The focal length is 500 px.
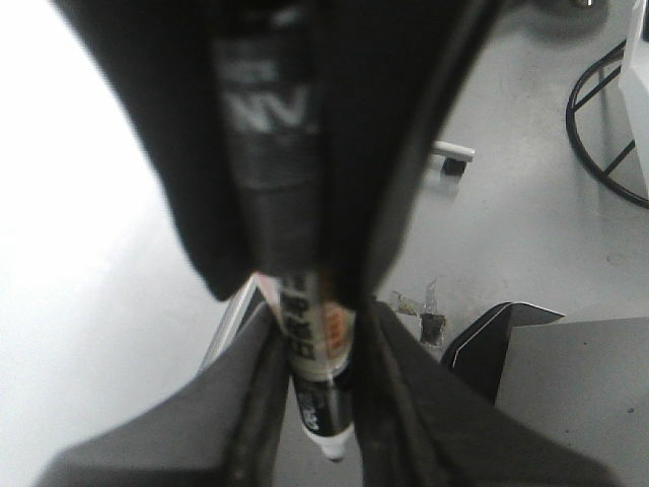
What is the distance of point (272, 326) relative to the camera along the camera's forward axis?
95mm

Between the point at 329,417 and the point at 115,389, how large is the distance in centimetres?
27.4

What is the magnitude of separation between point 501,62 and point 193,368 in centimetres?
121.9

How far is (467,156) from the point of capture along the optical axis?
3.548 ft

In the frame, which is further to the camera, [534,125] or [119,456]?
[534,125]

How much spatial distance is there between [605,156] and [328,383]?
1.24 m

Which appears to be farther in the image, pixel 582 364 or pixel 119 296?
pixel 582 364

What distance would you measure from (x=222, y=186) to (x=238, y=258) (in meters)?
0.02

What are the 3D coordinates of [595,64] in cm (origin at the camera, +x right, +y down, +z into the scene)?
(67.4, -39.0, 125.0)

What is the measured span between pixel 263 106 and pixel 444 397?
0.04 metres

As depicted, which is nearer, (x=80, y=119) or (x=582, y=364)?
(x=80, y=119)

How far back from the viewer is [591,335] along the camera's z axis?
599 millimetres

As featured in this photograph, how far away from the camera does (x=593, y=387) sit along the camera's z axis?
0.56 meters

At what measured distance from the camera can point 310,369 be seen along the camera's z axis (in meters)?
0.10

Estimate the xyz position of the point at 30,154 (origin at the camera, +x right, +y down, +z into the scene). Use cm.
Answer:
(-16.8, -3.8, 28.7)

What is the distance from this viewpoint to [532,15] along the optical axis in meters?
1.38

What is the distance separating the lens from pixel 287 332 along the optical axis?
0.310 feet

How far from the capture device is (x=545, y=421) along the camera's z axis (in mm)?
627

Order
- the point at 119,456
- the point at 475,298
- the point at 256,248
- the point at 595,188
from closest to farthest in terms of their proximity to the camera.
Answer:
1. the point at 119,456
2. the point at 256,248
3. the point at 475,298
4. the point at 595,188

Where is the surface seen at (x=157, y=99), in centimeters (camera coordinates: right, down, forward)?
(-2.0, -1.5, 6.0)

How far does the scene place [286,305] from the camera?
0.286 ft

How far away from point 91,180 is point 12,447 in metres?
0.16

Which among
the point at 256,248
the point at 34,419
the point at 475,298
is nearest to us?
the point at 256,248
